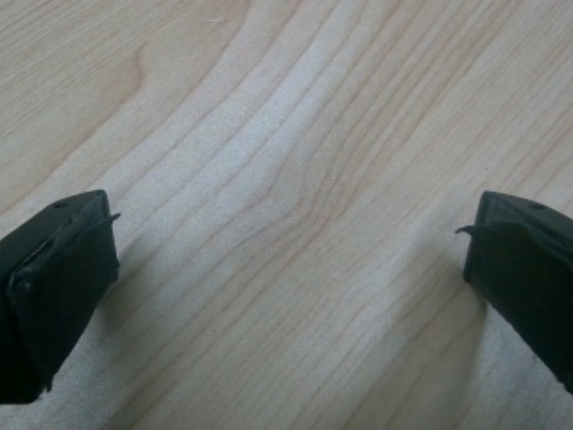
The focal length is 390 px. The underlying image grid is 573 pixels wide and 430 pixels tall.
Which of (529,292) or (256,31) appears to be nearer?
(529,292)

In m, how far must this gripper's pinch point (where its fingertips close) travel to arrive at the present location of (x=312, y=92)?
0.05

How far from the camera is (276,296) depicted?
3.75 inches

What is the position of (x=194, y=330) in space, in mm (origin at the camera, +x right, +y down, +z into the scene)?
(-22, 27, 91)

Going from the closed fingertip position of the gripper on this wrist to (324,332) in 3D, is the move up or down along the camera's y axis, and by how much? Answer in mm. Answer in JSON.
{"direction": "down", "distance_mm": 20}

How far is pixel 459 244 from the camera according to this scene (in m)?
0.10

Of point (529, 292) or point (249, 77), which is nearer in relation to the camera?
point (529, 292)

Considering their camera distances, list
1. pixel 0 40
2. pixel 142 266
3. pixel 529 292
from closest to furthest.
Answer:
pixel 529 292
pixel 142 266
pixel 0 40

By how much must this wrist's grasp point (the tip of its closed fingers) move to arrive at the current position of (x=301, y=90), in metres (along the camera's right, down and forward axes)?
(0.002, -0.046, 0.007)

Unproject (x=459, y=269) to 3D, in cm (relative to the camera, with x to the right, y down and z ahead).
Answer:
(4.4, 1.4, 10.2)

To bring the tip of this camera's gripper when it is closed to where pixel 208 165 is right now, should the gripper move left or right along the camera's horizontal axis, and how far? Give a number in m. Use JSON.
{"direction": "left", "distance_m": 0.024}

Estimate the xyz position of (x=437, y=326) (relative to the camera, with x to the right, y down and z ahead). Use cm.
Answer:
(3.6, 2.7, 9.6)

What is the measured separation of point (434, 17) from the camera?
0.14 metres

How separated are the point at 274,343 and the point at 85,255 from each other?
4.6 centimetres

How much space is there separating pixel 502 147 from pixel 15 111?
5.71 inches

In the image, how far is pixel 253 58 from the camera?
0.12 metres

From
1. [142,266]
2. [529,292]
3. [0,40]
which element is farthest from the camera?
[0,40]

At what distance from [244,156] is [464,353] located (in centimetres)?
7.5

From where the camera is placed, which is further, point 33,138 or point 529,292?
point 33,138

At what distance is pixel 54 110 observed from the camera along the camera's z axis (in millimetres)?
112

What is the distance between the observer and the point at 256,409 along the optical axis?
0.280ft

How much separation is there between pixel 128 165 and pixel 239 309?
0.167 ft

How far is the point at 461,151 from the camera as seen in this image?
0.12 m

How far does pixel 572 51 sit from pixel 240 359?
0.15 metres

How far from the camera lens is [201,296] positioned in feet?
0.31

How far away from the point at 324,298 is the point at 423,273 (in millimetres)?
26

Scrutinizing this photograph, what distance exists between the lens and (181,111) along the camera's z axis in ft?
0.38
